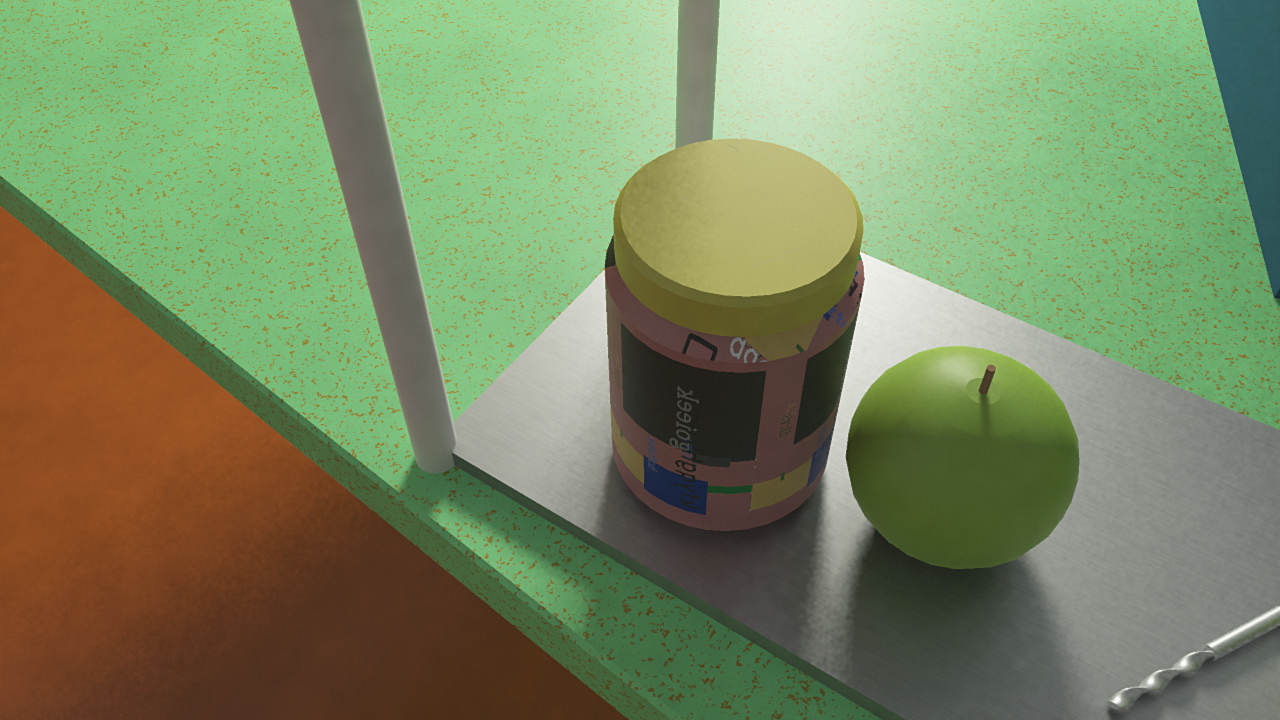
Need to know how much deeper the point at (1030, 256) is than the point at (1052, 629). In centimeters, please.
Answer: 11.8 centimetres
What is the distance between the camera and the point at (1240, 119) (centimeters)?
Answer: 49.5 centimetres
Nearer to camera: the point at (883, 331), or the jar located at (730, 329)?
Answer: the jar located at (730, 329)
Is the point at (752, 449) out past 10 centimetres from the camera?
Answer: yes
Depth-wise, the point at (594, 91) or the point at (847, 655): which comes first?
Answer: the point at (847, 655)
I'm wondering how far the point at (1240, 119) is from the jar located at (730, 329). In centimeters, please.
Answer: 34.2 centimetres
